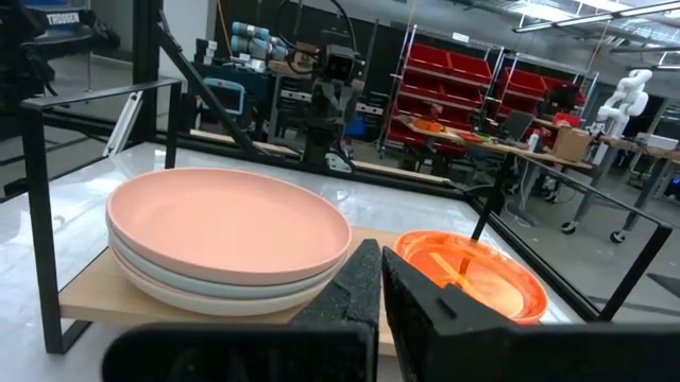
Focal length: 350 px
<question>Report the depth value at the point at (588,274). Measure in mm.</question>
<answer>Its depth is about 2631 mm.</answer>
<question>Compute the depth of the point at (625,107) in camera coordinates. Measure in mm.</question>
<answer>2965 mm.</answer>
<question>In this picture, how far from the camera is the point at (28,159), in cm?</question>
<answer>Roughly 18.4 cm.</answer>
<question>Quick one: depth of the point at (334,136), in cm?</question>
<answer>72.4 cm from the camera.</answer>
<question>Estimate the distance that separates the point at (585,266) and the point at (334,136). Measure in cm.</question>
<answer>They're about 292.2 cm apart.</answer>
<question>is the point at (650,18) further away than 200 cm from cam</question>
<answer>yes</answer>
